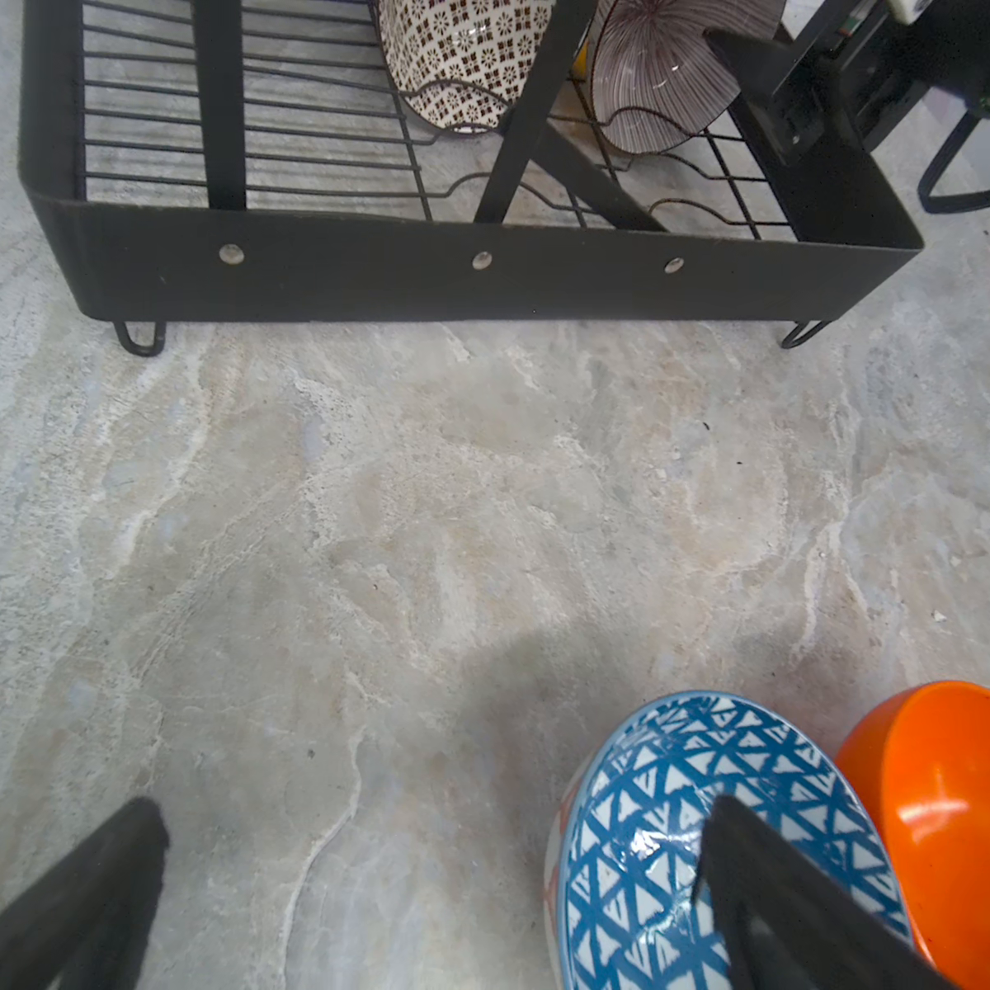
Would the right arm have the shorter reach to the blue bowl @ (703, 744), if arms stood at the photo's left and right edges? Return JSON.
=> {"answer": "yes"}
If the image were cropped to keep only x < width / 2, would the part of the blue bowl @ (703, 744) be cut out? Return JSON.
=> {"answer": "yes"}
